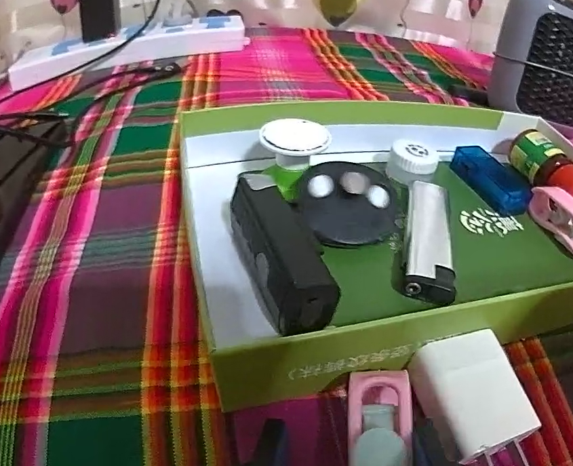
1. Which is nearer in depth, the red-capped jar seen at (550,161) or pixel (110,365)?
Pixel (110,365)
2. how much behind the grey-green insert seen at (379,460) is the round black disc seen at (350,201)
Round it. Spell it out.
Eight centimetres
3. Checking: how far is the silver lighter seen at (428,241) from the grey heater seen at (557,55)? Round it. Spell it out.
Twenty-four centimetres
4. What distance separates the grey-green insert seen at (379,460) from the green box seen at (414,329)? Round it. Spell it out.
Four centimetres
